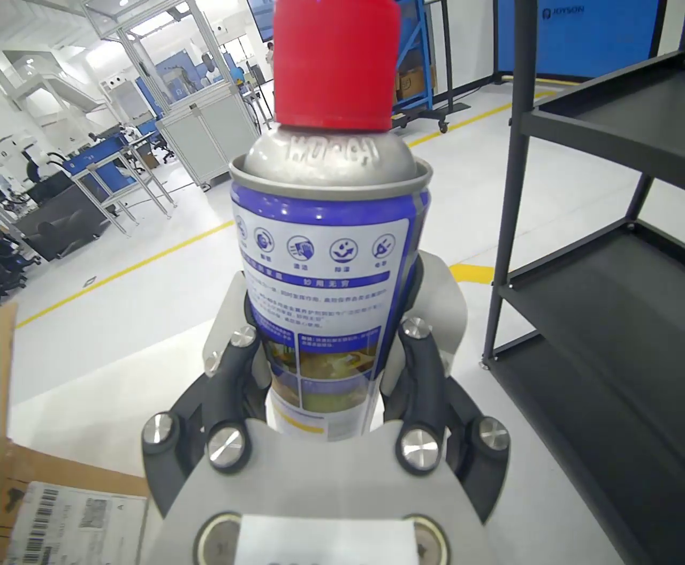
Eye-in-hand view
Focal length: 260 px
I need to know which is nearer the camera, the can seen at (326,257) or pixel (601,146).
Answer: The can seen at (326,257).
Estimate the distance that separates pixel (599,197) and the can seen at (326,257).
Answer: Around 1.691 m.
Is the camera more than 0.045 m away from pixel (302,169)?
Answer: Yes.
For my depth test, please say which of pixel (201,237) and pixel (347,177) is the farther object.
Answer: Pixel (201,237).
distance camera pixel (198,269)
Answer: Around 1.827 m.
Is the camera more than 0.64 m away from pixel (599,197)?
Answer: Yes.
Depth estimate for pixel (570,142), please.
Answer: Around 0.269 m.
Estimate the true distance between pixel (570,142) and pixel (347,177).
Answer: Around 0.368 m.
